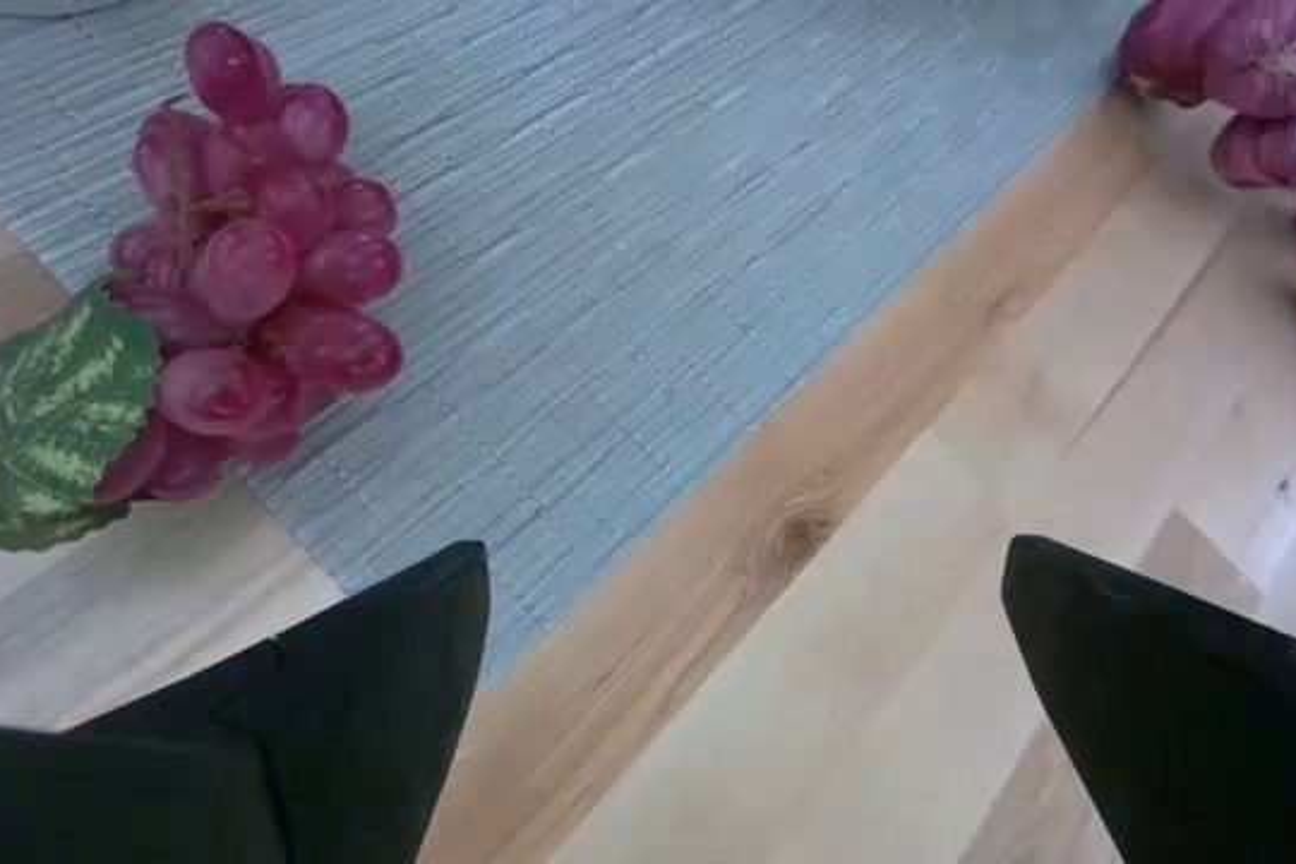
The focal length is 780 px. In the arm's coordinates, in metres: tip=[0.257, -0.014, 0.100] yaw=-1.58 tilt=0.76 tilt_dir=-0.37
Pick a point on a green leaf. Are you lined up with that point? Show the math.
Green leaf: at (46, 418)
Going straight down, the gripper lands at: (583, 648)
Error right in the picture ≈ -0.113 m
Error up in the picture ≈ 0.034 m
Picture right, in the arm's axes = (cos(yaw), sin(yaw)) = (cos(-1.58), sin(-1.58)) = (-0.009, -1.000)
Picture up, in the arm's axes = (-sin(yaw), cos(yaw)) = (1.000, -0.009)
Move = error right × picture right + error up × picture up = -0.113 × (-0.009, -1.000) + 0.034 × (1.000, -0.009) = (0.035, 0.113) m
Goal = tip + move = (0.257, -0.014) + (0.035, 0.113) = (0.292, 0.099) m
Distance to move = √(0.035² + 0.113²) = 0.118 m
Lined up (within 0.02 m)? 0.118 ≥ 0.02, so no
